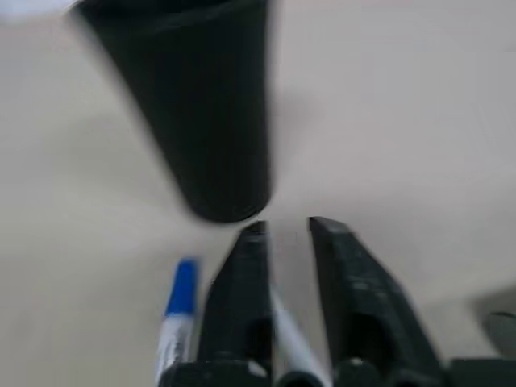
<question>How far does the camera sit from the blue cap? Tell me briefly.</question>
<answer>Seen from the camera, the blue cap lies at a depth of 15.2 cm.</answer>
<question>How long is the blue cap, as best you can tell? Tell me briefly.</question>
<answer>The real-world length of the blue cap comes to approximately 3.0 cm.</answer>
